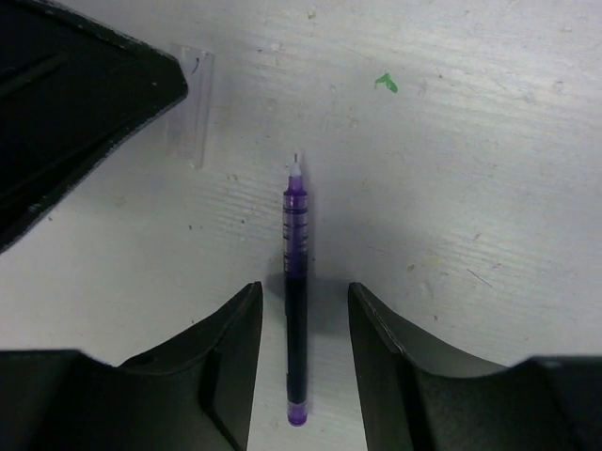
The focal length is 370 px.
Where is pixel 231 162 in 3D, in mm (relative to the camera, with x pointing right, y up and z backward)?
(-30, 27, -144)

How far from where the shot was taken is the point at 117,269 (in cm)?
17.0

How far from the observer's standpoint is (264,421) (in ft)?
0.600

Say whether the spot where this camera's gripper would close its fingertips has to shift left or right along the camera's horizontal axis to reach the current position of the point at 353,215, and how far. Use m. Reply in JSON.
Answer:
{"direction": "right", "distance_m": 0.018}

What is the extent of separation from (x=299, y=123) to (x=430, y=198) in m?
0.055

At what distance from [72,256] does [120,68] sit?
0.113 metres

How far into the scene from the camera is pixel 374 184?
13.7cm

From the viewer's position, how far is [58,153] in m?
0.089

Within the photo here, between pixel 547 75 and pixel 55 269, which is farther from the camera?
pixel 55 269

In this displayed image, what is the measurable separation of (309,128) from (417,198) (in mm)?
47

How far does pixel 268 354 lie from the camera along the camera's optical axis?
0.169 m

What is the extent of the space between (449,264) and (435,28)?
8.2 cm

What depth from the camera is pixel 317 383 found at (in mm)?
170

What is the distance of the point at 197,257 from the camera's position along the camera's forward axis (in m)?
0.160

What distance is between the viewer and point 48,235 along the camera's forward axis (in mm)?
172

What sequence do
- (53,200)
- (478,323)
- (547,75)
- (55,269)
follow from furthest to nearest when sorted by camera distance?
1. (55,269)
2. (478,323)
3. (547,75)
4. (53,200)

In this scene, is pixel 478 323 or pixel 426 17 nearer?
pixel 426 17

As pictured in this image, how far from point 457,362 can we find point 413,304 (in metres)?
0.077

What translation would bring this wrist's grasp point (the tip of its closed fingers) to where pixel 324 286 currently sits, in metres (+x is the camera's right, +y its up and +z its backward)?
(0.008, -0.005, -0.004)

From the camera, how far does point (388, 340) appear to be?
0.289 ft

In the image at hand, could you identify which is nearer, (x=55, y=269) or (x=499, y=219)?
(x=499, y=219)

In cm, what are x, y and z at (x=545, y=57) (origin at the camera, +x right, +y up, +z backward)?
(7.4, 5.5, -11.5)

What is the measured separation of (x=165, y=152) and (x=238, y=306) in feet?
0.243

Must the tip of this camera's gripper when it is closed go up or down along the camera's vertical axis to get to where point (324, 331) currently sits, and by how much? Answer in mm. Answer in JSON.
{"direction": "down", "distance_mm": 25}

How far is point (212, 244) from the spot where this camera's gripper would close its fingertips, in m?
0.042

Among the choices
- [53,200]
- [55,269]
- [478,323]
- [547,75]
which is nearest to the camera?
[53,200]

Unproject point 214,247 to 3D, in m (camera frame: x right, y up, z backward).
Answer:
(-0.040, -0.007, -0.157)
